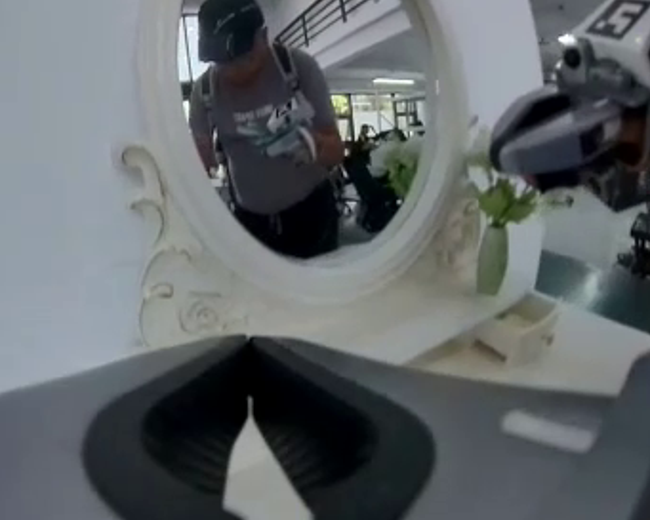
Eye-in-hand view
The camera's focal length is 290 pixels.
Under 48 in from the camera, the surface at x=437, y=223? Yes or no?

yes

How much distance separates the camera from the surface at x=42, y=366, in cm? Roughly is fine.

roughly 29 cm

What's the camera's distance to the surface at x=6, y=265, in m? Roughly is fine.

roughly 0.22 m

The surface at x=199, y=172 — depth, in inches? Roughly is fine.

roughly 11 in

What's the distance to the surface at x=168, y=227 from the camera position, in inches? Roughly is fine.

roughly 12 in

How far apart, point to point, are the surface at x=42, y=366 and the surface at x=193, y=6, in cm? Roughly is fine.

roughly 55 cm

